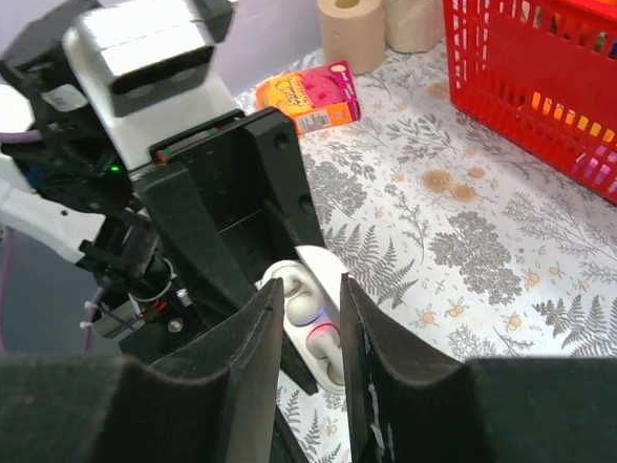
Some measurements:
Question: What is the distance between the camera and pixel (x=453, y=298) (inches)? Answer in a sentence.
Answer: From where the picture was taken, pixel (x=453, y=298) is about 18.9 inches away.

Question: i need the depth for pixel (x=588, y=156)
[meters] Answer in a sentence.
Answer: Pixel (x=588, y=156) lies at roughly 0.475 meters from the camera.

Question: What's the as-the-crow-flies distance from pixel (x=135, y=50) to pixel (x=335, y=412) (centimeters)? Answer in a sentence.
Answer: The straight-line distance between pixel (x=135, y=50) and pixel (x=335, y=412) is 40.7 centimeters.

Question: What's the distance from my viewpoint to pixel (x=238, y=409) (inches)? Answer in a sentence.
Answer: Pixel (x=238, y=409) is at a depth of 2.6 inches.

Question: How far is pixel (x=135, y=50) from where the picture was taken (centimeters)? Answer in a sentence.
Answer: In this image, the depth of pixel (x=135, y=50) is roughly 13.8 centimeters.

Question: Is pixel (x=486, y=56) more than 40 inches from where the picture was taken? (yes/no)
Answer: No.

